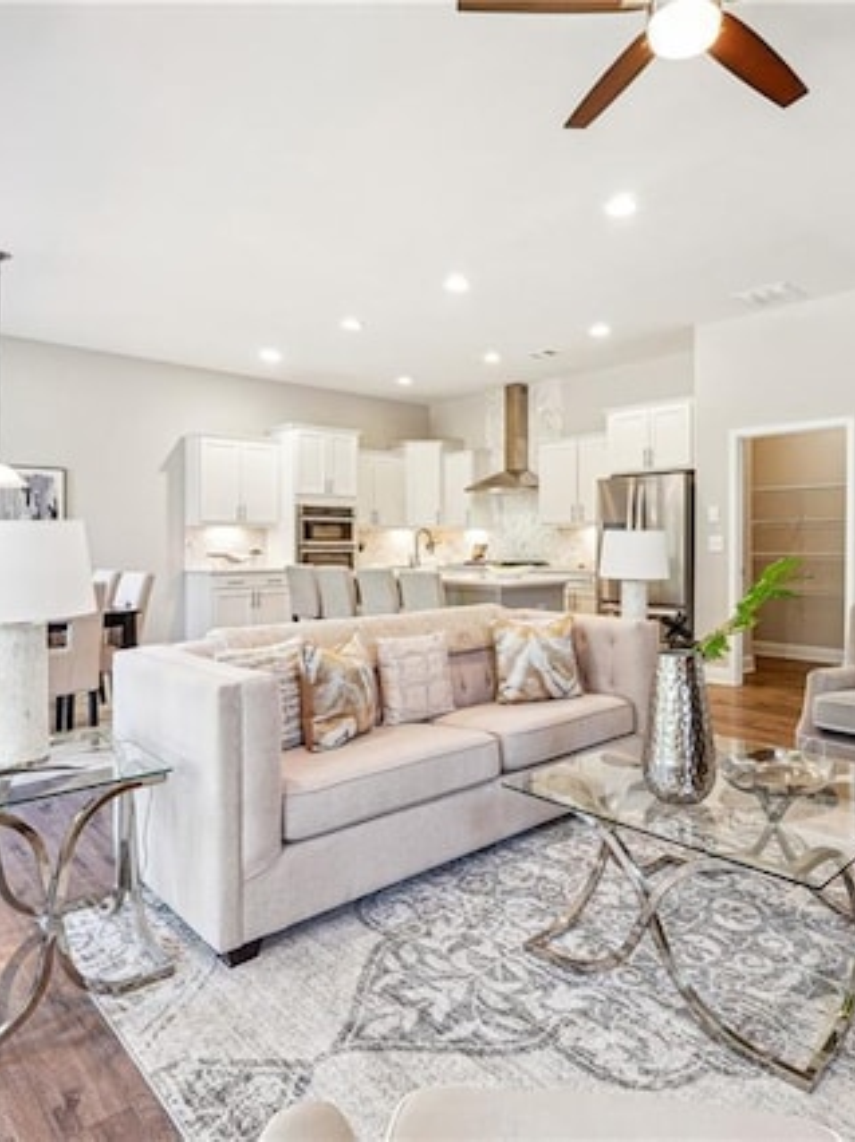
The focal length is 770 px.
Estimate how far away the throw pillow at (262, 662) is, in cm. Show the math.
Opposite edges: (288, 639), (288, 749)
Physical size: about 38.4 cm
Apparent size = 749 - 639 = 110 px
Distance from the camera = focal length * physical size / apparent size = 770 * 38.4 / 110 = 268.8 cm
